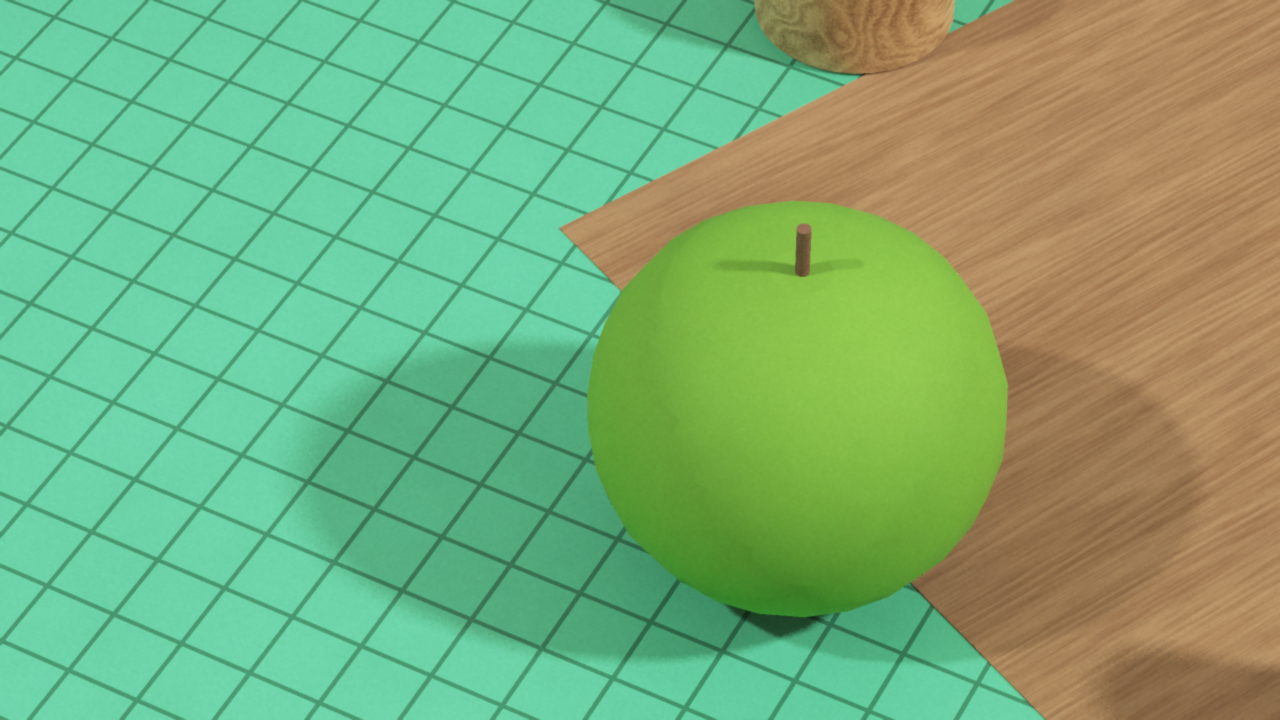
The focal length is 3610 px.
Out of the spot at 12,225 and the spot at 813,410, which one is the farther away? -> The spot at 12,225.
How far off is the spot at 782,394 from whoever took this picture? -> About 59.1 cm.
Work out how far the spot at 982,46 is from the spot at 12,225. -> About 20.0 cm.
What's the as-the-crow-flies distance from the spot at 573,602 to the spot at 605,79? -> About 13.7 cm.
